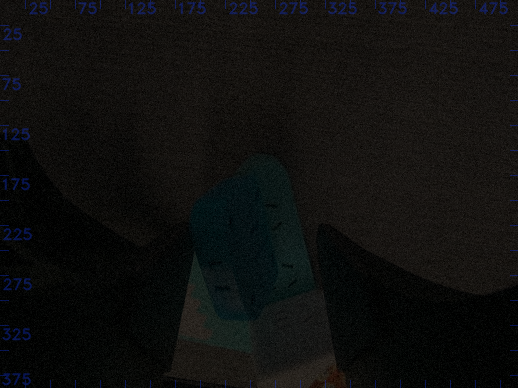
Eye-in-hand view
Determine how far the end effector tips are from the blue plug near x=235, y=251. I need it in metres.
0.013 metres.
